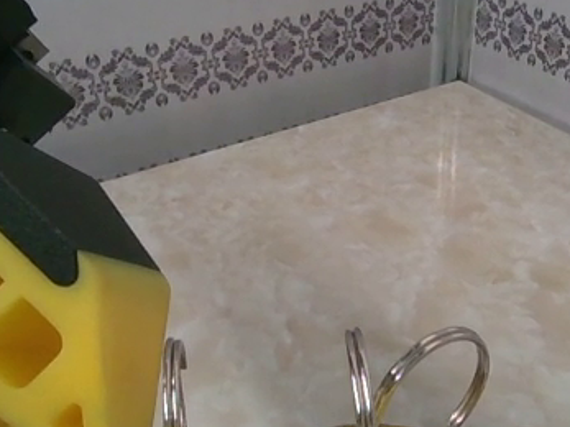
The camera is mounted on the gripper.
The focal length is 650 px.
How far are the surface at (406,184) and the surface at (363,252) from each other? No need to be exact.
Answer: 11 centimetres
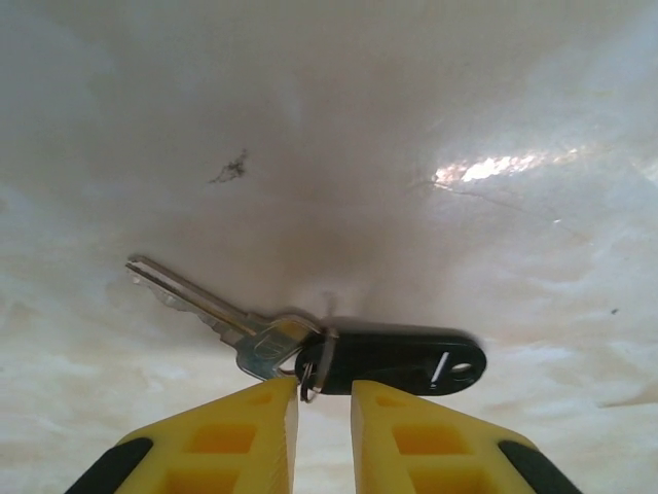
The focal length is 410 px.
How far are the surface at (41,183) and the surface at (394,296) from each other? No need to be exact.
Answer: 8 centimetres
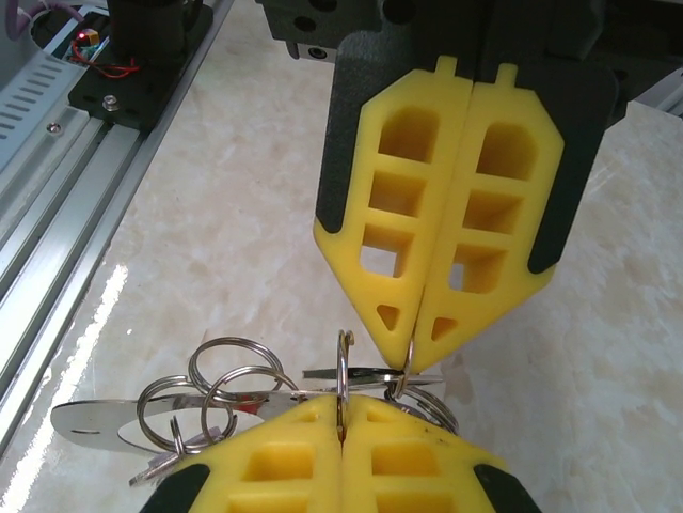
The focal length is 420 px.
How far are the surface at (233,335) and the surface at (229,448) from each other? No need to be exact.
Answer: 23 centimetres
